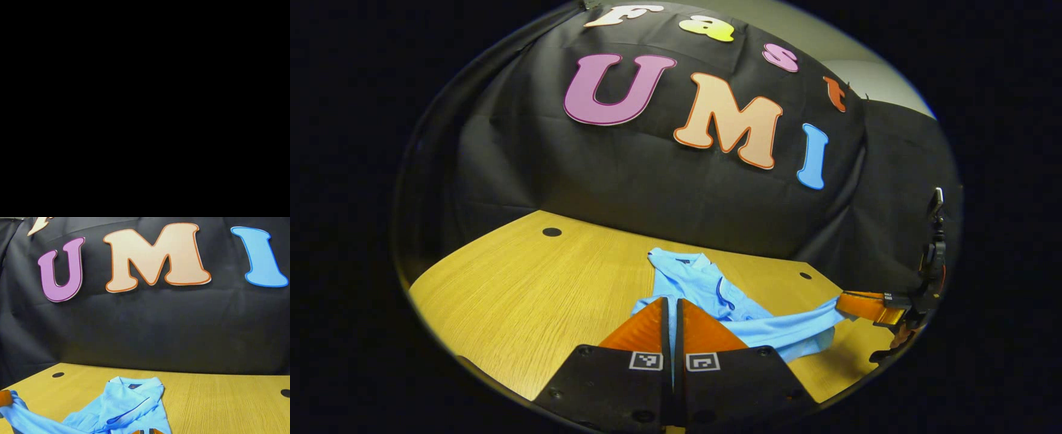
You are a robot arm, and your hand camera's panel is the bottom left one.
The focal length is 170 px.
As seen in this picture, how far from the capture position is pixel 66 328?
68.5 centimetres

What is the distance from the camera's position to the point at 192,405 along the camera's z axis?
1.162ft

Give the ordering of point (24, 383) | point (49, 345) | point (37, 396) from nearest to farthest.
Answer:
1. point (37, 396)
2. point (24, 383)
3. point (49, 345)

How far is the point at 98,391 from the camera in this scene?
0.460m

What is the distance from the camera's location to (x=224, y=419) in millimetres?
276

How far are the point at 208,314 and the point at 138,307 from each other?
237 millimetres

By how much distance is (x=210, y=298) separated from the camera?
0.512 meters

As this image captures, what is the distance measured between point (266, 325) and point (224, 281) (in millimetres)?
217

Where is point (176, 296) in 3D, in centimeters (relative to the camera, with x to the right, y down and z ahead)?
(10.4, -11.4, 54.5)

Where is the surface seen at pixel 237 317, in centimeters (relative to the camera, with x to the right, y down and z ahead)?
(30.0, -4.4, 48.9)

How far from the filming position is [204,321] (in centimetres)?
52.7

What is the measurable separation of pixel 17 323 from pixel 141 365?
2.403ft

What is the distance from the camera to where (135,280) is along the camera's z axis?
1.881 ft

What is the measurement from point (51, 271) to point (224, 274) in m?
0.693

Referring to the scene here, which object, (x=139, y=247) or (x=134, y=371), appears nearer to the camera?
(x=139, y=247)

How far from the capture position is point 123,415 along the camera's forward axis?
30.9cm

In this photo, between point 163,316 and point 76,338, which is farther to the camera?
point 76,338

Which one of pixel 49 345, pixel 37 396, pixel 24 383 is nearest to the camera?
pixel 37 396

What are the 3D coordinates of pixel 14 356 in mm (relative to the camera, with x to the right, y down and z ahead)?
(-760, 149, 737)

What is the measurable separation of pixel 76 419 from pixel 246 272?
0.694 m

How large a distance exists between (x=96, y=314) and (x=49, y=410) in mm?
425

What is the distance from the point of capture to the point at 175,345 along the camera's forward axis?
1.879ft

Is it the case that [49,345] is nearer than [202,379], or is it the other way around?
[202,379]
